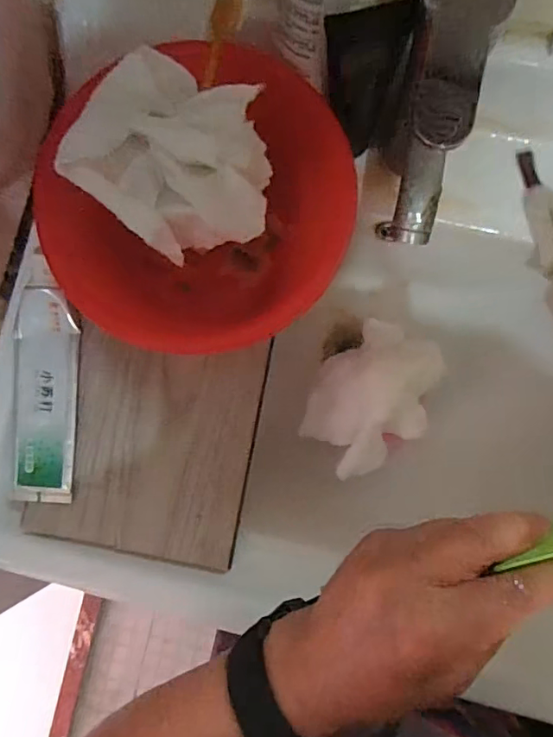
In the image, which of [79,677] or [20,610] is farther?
[20,610]

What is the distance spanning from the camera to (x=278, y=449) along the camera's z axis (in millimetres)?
484

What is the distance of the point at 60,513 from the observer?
0.406m

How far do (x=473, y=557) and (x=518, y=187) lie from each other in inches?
13.79

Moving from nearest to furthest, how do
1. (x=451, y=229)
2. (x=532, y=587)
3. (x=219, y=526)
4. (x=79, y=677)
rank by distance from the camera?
(x=532, y=587)
(x=219, y=526)
(x=451, y=229)
(x=79, y=677)

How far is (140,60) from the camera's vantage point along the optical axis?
31.1 cm

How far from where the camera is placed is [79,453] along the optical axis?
16.11 inches

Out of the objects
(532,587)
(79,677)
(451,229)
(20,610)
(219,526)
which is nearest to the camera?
(532,587)

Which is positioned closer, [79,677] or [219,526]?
[219,526]

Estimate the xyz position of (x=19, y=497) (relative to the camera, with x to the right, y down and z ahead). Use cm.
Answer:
(-20.2, 10.1, 40.4)

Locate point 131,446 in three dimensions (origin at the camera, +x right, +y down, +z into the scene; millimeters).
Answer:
(-116, 63, 413)

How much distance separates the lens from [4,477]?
1.347ft

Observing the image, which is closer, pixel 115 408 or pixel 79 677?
pixel 115 408

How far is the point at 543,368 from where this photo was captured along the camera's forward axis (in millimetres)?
457

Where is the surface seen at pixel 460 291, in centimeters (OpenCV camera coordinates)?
(17.8, -7.5, 49.6)

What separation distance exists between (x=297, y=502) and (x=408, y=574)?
11.07 inches

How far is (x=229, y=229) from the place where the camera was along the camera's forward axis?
32.8cm

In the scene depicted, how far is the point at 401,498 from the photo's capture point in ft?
1.602

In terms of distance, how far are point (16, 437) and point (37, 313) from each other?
100 millimetres

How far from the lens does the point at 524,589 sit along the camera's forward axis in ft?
0.673

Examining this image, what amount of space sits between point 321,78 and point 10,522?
411 millimetres

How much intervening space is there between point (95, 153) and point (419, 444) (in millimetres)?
369

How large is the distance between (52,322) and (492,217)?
383 mm
